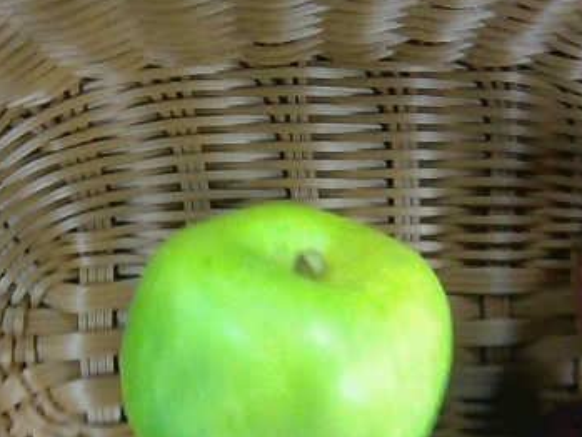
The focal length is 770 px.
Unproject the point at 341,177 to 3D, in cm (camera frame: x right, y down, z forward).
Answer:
(1.5, -1.3, 24.1)

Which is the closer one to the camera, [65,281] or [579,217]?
[65,281]

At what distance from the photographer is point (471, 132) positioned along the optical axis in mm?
247

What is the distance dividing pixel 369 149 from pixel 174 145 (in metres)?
0.060

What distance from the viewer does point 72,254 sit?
23.1 cm

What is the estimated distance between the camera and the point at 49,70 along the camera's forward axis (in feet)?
0.688

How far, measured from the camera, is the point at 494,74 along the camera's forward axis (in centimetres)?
24.6

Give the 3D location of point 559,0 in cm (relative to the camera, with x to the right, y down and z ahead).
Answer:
(7.2, -5.8, 21.5)

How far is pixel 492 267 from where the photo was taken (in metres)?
0.253

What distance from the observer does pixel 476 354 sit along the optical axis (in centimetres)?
25.6

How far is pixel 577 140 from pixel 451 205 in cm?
4.6

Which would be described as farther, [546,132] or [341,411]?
[546,132]

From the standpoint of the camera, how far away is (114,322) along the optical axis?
0.236 metres

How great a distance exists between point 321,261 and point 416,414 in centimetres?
4.2

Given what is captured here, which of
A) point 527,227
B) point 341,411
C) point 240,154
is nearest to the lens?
point 341,411

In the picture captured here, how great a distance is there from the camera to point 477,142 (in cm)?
24.8

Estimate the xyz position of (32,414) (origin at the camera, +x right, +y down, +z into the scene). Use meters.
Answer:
(-0.081, 0.061, 0.233)

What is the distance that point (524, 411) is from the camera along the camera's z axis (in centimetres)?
26.0

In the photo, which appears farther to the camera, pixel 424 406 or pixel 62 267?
pixel 62 267

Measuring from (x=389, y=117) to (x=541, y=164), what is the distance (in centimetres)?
5.2

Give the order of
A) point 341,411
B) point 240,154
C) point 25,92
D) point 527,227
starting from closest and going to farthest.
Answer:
point 341,411
point 25,92
point 240,154
point 527,227

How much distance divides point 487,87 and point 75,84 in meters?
0.126
